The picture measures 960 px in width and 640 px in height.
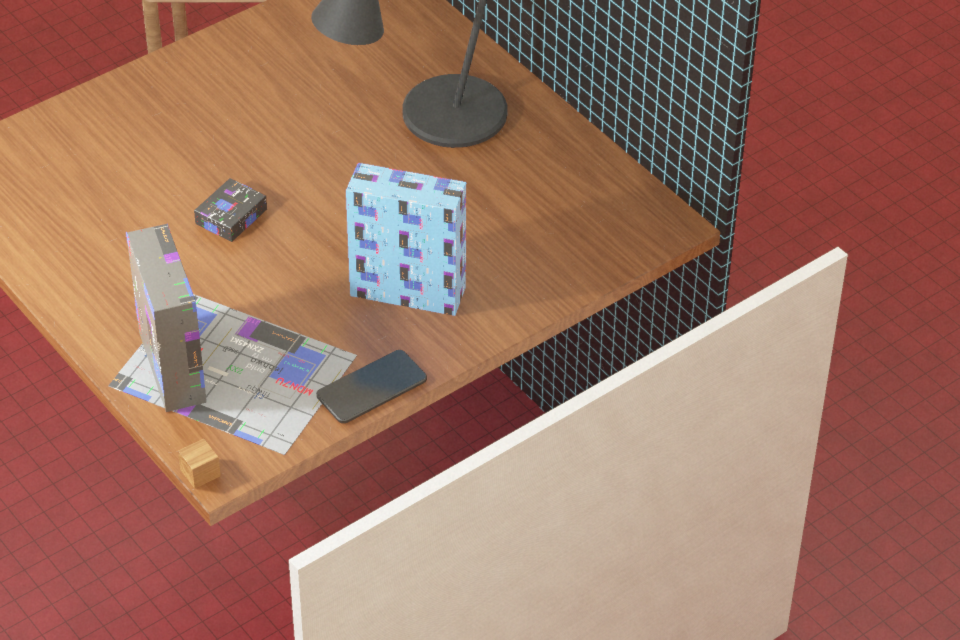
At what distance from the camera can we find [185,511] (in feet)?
14.22

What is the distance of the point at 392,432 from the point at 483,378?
8.33 inches

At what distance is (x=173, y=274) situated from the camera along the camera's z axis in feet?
11.08

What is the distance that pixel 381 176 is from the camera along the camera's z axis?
3507mm

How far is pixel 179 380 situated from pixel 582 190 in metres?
0.74

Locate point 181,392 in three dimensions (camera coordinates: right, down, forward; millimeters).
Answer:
(-416, 101, 3456)

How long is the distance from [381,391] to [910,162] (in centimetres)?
184.1

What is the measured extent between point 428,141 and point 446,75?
0.15 m

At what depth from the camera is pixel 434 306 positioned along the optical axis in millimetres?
3609

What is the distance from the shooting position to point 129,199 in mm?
3778

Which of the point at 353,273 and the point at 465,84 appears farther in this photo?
the point at 465,84

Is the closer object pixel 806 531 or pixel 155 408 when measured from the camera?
pixel 155 408

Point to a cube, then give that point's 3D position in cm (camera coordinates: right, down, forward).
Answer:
[199,463], at (-38.0, 19.5, 335.8)

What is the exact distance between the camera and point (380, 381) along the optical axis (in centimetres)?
350.8

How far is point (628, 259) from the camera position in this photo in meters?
3.70

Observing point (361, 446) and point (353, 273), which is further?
point (361, 446)

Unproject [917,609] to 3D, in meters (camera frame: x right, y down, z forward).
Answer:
(0.742, 0.491, 4.199)

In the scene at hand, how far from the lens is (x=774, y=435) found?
371.7 centimetres
